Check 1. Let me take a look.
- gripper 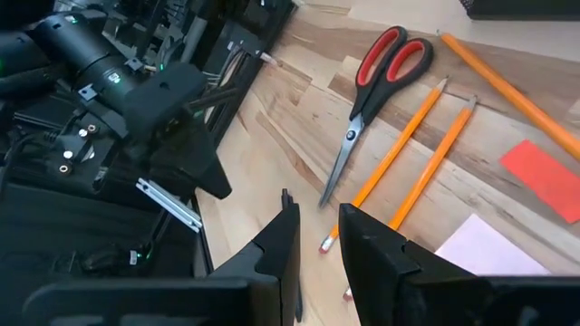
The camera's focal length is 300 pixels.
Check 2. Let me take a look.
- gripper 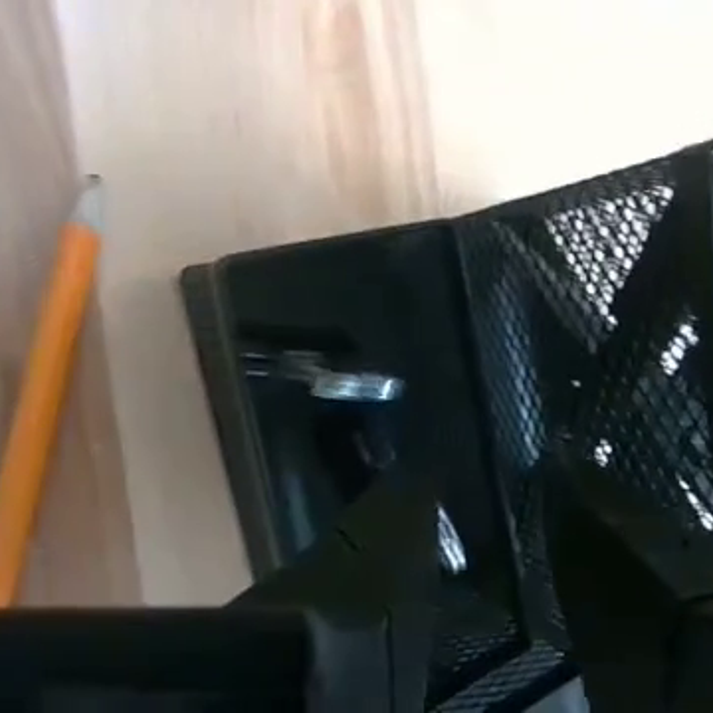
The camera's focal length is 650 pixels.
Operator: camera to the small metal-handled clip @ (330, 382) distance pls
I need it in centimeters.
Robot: 15 centimetres
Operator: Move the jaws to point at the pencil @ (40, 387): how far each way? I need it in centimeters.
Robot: 9 centimetres to the left, then 1 centimetre up
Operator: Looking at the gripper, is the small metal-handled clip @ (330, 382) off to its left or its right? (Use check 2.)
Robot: left
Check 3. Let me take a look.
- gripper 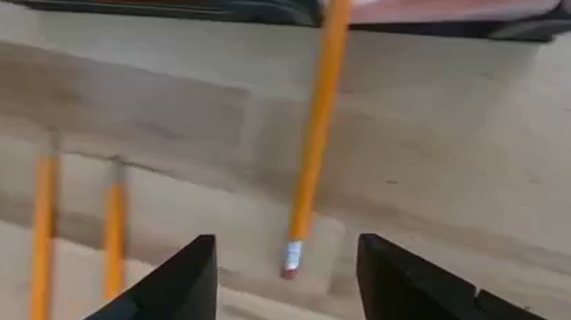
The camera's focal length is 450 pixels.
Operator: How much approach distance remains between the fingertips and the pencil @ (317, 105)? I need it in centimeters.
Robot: 8 centimetres
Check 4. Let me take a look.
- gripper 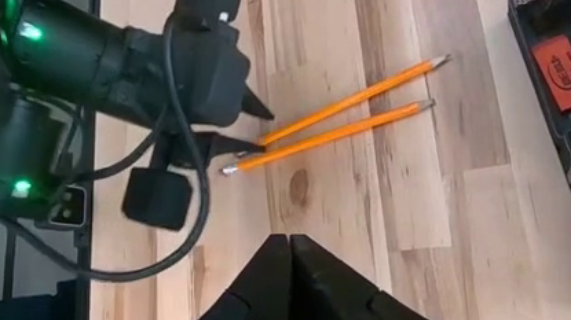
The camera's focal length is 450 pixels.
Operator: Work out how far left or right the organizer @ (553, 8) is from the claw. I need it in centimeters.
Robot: 18 centimetres to the right
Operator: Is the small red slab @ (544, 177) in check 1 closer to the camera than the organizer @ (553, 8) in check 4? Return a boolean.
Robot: true
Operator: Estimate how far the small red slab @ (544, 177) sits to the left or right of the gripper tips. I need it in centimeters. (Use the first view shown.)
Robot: 13 centimetres to the right
